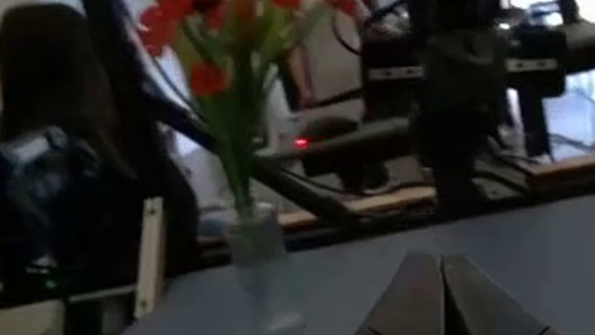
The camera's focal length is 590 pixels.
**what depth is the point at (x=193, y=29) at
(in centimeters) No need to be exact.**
Estimated at 45cm.

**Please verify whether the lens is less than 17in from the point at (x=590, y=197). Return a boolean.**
False

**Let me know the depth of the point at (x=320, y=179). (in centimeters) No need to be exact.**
Estimated at 109cm.

